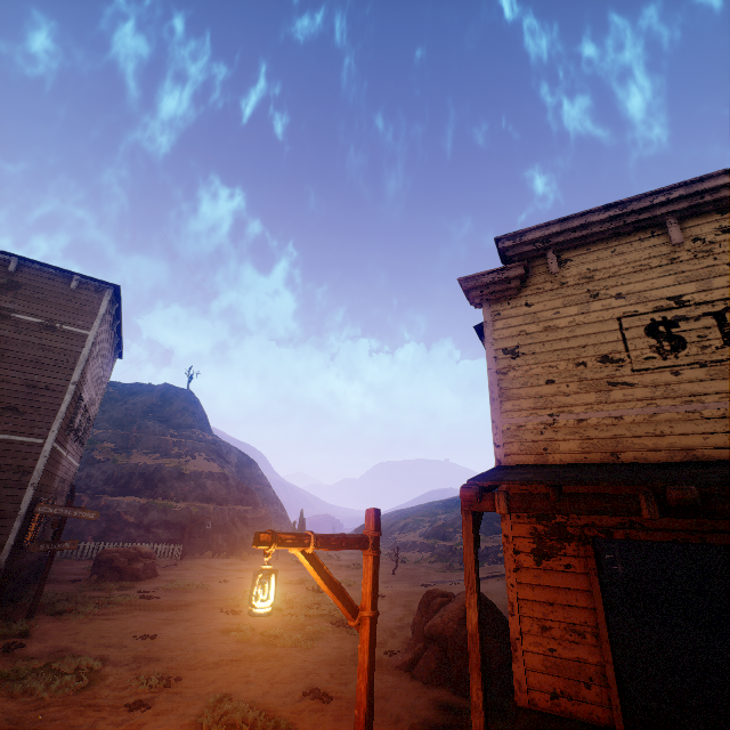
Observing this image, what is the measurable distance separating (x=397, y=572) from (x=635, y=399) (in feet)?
84.1

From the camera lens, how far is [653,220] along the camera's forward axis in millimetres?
6574

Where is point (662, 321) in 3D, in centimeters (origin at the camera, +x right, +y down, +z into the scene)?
(489, -72, 600)

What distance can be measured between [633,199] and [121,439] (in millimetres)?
47093

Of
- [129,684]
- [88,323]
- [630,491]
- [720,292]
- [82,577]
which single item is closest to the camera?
[630,491]

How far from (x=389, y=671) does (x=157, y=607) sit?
889 cm

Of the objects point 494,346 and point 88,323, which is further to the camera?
point 88,323

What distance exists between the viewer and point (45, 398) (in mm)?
12195

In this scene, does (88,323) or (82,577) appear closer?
(88,323)

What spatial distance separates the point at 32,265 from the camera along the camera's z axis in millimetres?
13172

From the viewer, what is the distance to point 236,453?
53375 millimetres

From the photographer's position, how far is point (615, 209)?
6781 millimetres

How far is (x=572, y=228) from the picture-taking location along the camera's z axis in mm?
7105

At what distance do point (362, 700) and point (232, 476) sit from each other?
3809 centimetres

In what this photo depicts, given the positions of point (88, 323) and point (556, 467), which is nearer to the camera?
point (556, 467)

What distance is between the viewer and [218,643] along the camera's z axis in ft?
32.6

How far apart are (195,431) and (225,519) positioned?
22.7 m

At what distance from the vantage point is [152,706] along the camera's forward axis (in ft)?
21.4

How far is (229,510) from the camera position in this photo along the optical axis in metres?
32.0

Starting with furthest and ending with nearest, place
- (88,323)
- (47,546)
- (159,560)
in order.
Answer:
(159,560) → (88,323) → (47,546)

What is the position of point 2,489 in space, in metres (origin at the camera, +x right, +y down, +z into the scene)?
(-10.91, 3.76, 11.00)

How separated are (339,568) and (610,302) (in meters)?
26.6

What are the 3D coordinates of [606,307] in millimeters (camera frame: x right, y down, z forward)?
(4299, -1026, 6504)
